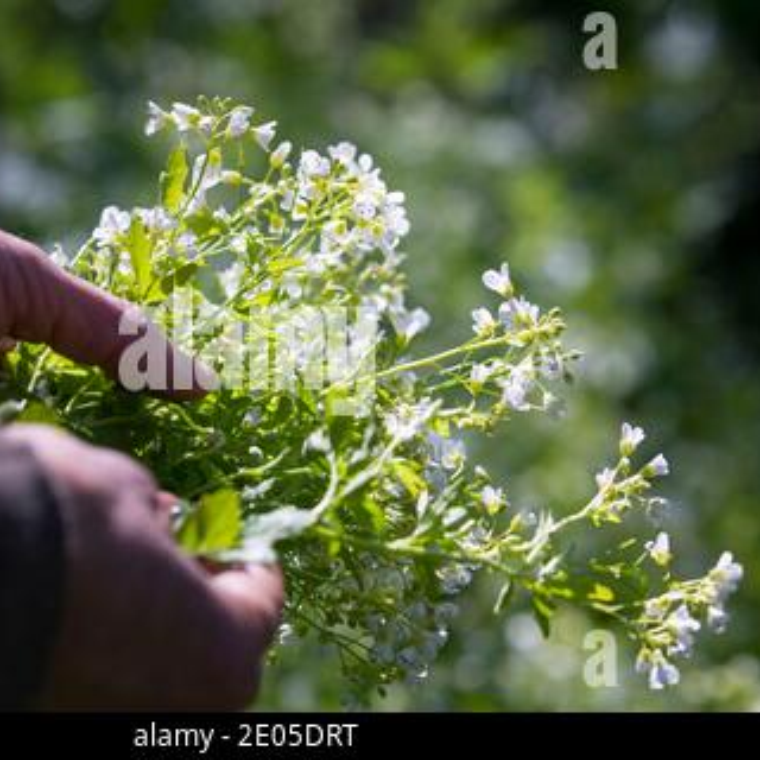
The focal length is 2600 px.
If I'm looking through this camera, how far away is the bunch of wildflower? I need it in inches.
32.7
